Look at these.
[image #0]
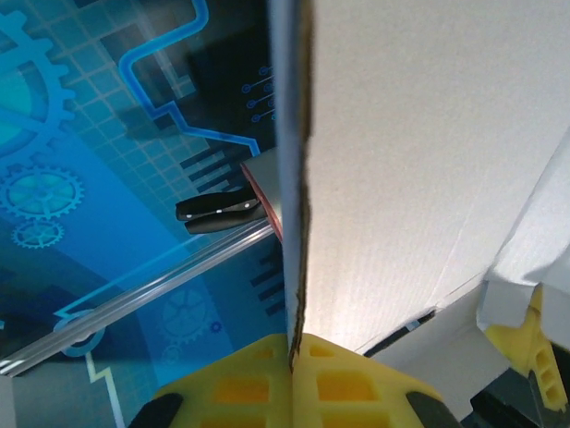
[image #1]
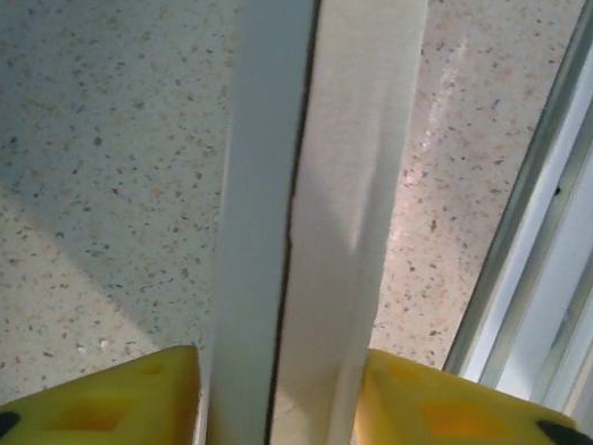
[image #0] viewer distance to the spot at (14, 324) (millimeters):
816
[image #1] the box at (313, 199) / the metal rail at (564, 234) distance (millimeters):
198
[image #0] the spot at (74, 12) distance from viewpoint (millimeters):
444
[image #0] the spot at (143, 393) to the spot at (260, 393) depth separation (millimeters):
747
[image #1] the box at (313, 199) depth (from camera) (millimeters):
71
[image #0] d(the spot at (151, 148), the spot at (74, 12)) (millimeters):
240
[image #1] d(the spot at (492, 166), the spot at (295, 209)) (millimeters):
170
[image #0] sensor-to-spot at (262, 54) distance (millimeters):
603
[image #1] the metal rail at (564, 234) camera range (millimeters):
223
